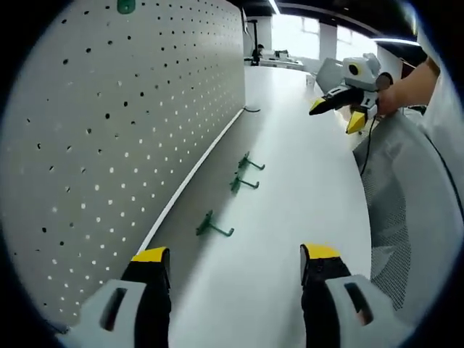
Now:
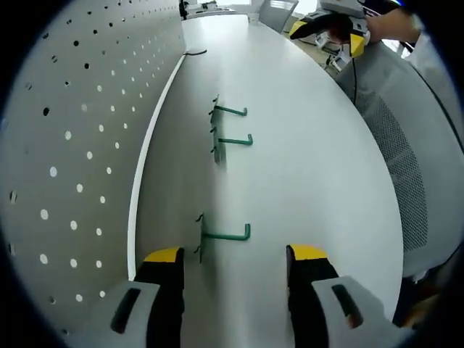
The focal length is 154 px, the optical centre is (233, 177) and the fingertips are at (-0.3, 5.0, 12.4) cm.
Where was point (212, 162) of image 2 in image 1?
[228, 189]
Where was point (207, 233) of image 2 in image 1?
[208, 222]
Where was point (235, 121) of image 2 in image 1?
[253, 171]
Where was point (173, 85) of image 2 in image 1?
[222, 138]
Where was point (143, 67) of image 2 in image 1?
[200, 111]
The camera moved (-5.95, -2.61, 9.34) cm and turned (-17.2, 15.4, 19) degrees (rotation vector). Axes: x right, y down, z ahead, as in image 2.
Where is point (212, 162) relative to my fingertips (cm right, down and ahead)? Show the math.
In image 1: (228, 189)
Lens distortion: small
With the camera's turn undone = (228, 189) rotated by (17.2, -15.4, -19) degrees = (182, 151)
Disparity in x = 182 - 212 = -30 px
Pixels from centre = 182 - 233 = -51 px
Depth = (focal length * move right - pixels from centre * move ahead) / disparity = (154 * (-5.95) - (-51) * 9.34) / (-30) = (-916.3 - (-476.34)) / (-30) = -439.96 / (-30) = 14.7 cm
Right of the camera = (x - centre x) * depth / focal length = (212 - 233) * 14.7 / 154 = -2.0 cm
Down from the camera = (y - centre y) * depth / focal length = (162 - 177) * 14.7 / 154 = -1.4 cm
Offset = (right, down, depth) - fingertips = (-2.0, -1.4, 14.7) - (-0.3, 5.0, 12.4) = (-1.7, -6.4, 2.3) cm
If I closed now, would that point be between the fingertips? no
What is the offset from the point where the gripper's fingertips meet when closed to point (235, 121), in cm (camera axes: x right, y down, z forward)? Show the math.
In image 1: (253, 171)
Lens distortion: small
With the camera's turn undone = (253, 171) rotated by (17.2, -15.4, -19) degrees = (200, 124)
Disparity in x = 200 - 235 = -35 px
Pixels from centre = 200 - 233 = -33 px
Depth = (focal length * move right - pixels from centre * move ahead) / disparity = (154 * (-5.95) - (-33) * 9.34) / (-35) = (-916.3 - (-308.22)) / (-35) = -608.08 / (-35) = 17.4 cm
Right of the camera: about 0.2 cm
Down from the camera: about -6.6 cm
Offset = (right, down, depth) - fingertips = (0.2, -6.6, 17.4) - (-0.3, 5.0, 12.4) = (0.5, -11.6, 5.0) cm
If I closed now, would that point be between the fingertips? no
